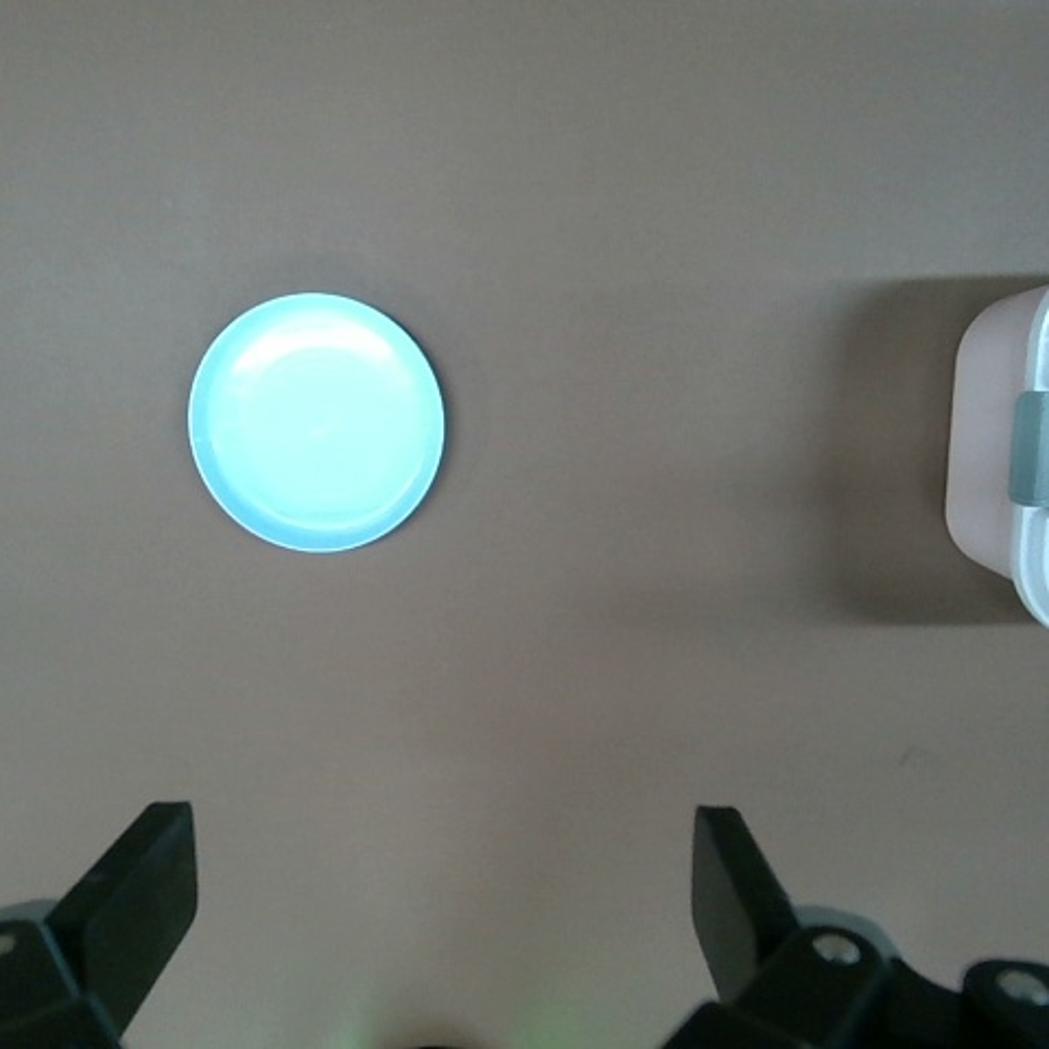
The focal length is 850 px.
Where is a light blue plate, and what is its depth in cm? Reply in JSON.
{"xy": [317, 416], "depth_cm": 61.9}
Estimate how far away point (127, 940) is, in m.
0.124
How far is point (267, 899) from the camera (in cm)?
69.6
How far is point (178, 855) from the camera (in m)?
0.144
